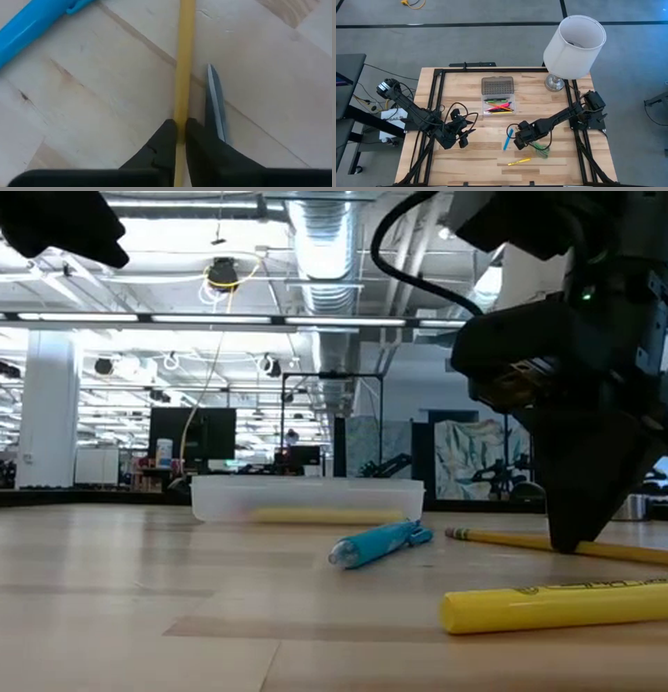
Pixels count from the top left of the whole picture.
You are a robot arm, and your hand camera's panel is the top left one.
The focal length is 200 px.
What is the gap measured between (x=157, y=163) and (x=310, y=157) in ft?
0.288

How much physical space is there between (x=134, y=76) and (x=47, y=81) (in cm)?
5.5

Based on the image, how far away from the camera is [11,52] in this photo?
109 mm

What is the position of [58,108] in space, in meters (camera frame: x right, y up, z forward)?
(-0.066, -0.009, 0.122)

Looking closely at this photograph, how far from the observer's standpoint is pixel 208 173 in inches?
2.63

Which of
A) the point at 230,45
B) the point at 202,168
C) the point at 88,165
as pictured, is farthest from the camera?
the point at 88,165

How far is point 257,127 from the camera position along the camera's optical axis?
0.106m

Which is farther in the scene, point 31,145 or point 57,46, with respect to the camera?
point 31,145

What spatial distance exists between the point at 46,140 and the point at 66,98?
3.5 cm

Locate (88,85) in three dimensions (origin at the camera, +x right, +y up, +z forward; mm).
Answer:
(-45, 5, 115)

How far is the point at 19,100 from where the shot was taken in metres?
0.126

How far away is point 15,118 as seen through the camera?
13.0cm

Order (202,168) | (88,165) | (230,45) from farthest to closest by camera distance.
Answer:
(88,165) → (230,45) → (202,168)

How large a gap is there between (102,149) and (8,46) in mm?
78

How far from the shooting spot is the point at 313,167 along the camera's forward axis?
10.6 centimetres

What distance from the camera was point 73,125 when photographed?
12.3 centimetres

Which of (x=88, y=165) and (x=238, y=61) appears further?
(x=88, y=165)

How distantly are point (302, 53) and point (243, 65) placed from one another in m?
0.025

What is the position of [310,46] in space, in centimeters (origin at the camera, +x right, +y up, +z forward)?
(6.5, 2.1, 9.3)

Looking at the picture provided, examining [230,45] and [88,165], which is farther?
[88,165]

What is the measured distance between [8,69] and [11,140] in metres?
0.050

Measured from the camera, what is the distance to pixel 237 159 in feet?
0.215

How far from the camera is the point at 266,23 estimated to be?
0.307 feet
